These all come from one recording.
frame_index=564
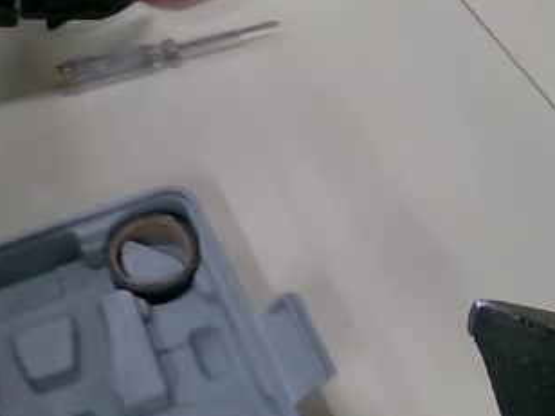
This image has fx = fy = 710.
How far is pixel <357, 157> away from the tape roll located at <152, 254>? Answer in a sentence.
I get 12.0 centimetres.
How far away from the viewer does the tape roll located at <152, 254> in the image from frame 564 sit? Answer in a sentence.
I'd say 32.1 centimetres.
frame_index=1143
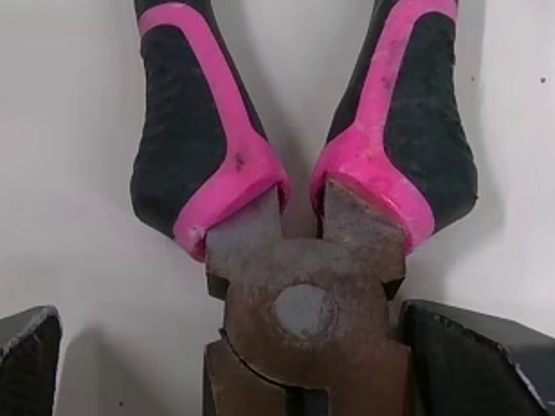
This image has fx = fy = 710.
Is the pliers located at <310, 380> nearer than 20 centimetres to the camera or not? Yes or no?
yes
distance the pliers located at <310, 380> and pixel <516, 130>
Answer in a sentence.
My estimate is 6.5 centimetres.
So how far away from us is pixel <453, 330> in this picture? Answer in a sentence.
That's 9.3 centimetres.
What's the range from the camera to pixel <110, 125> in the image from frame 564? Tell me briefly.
38.3 centimetres or so.
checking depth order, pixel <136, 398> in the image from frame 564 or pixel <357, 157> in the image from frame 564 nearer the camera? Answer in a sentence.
That's pixel <136, 398> in the image from frame 564.
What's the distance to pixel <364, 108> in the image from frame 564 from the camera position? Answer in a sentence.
Pixel <364, 108> in the image from frame 564 sits about 39.5 centimetres away.
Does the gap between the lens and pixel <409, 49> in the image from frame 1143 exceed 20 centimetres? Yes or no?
no
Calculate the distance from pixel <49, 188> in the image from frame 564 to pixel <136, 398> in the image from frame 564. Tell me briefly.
About 13.4 centimetres apart.
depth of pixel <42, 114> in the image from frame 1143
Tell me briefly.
Somewhere near 12.2 centimetres.
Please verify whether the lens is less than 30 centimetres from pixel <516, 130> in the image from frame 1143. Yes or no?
yes
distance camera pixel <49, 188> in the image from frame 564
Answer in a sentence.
Pixel <49, 188> in the image from frame 564 sits about 35.7 centimetres away.
